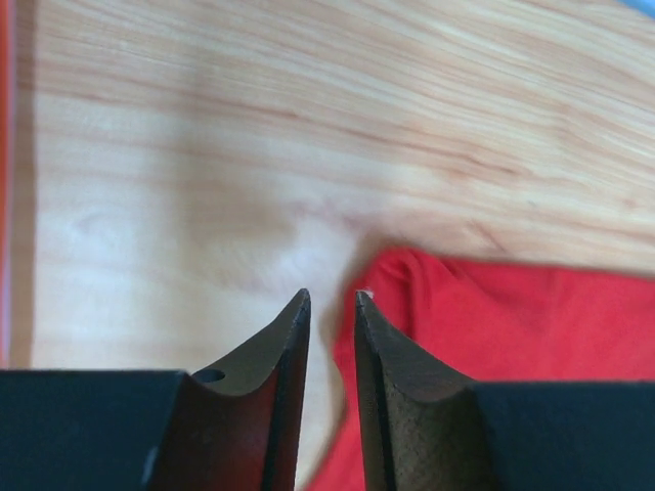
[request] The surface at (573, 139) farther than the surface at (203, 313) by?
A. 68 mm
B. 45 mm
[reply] B
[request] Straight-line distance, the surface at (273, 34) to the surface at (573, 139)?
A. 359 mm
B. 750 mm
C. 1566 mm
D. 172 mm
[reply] D
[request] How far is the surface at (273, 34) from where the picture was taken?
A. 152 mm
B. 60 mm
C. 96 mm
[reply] A
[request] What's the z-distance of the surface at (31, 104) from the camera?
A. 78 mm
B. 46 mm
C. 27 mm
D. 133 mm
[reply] D
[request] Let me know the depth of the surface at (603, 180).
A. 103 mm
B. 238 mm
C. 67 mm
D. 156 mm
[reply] B
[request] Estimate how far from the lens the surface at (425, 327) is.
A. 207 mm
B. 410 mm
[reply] A
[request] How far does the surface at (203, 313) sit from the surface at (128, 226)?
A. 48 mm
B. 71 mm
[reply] A
